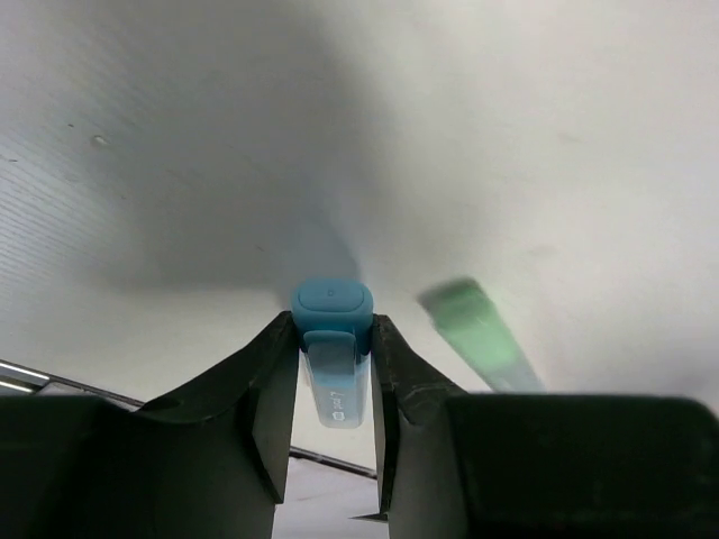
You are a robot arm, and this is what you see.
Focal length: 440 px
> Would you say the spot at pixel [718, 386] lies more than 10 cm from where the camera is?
yes
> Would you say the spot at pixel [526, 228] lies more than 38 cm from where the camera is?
no
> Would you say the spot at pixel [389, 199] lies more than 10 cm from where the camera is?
yes
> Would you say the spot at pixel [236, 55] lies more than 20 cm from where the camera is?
no
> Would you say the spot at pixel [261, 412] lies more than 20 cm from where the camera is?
no
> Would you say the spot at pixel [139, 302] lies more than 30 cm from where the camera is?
no
